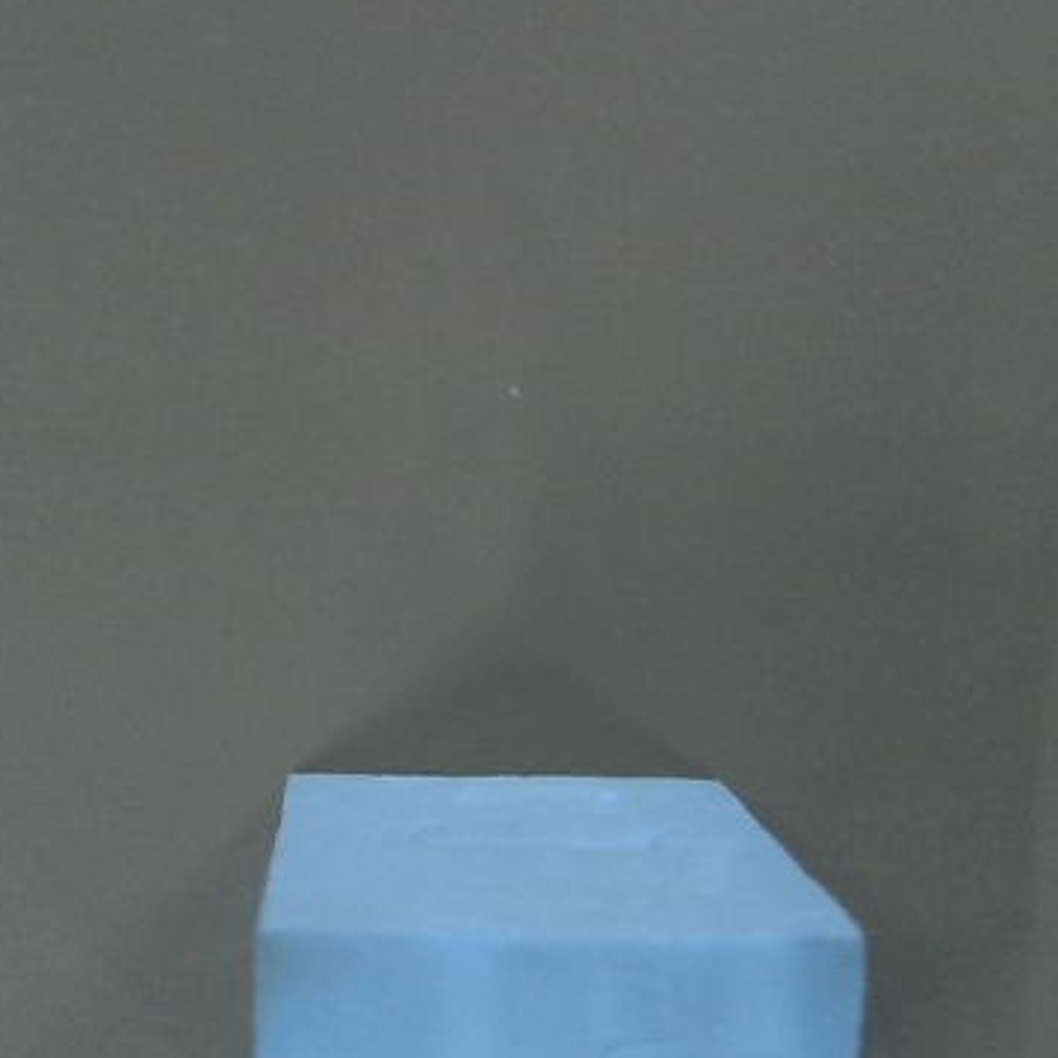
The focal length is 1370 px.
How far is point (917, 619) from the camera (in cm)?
20.0
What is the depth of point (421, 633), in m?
0.198
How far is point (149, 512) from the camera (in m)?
0.196
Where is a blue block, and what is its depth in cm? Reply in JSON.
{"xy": [560, 1006], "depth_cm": 13.8}
